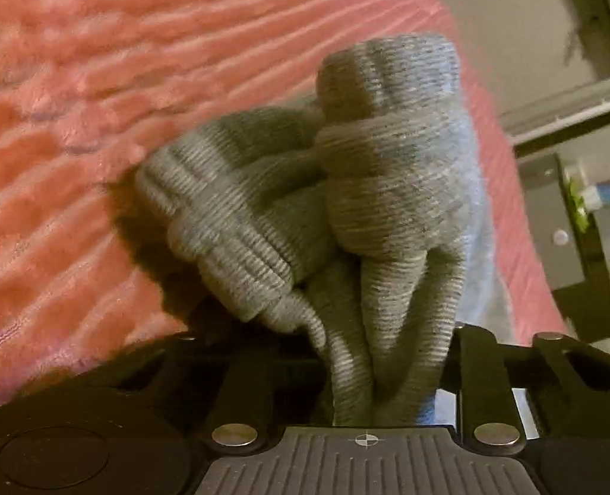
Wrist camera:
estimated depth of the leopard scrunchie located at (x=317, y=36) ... not found
pixel of the grey pants ... (x=363, y=186)
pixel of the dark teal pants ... no dark teal pants visible
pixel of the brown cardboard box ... not visible
